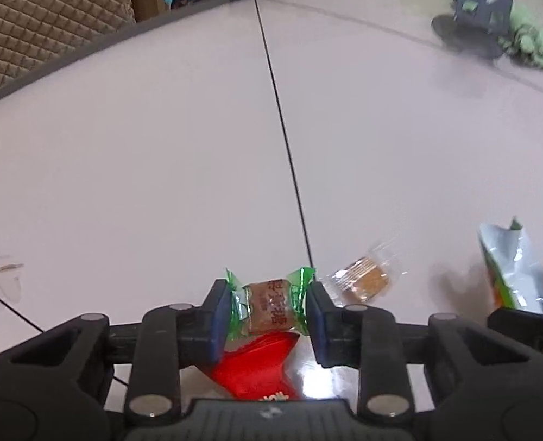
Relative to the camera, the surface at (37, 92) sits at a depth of 30 cm.
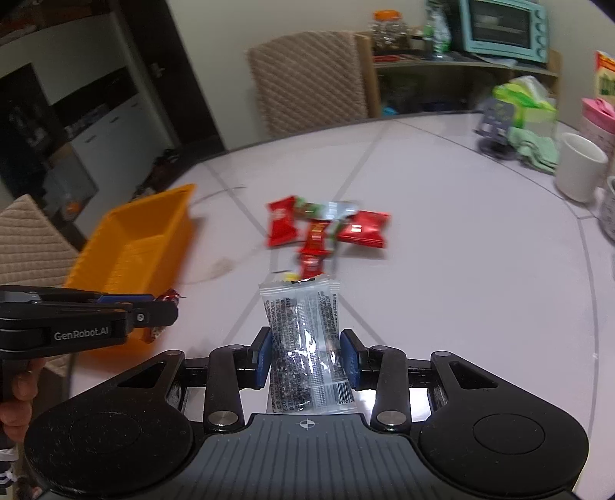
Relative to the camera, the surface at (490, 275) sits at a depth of 27 cm.
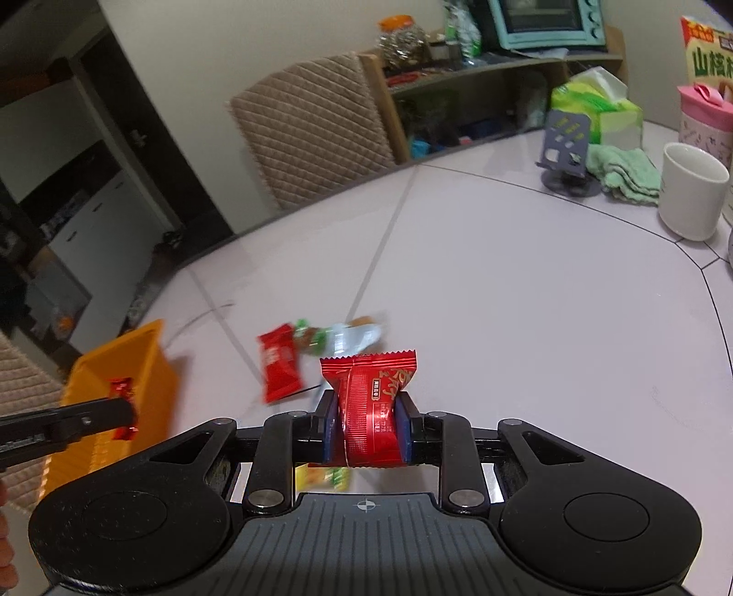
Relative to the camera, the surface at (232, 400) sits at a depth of 32 cm.
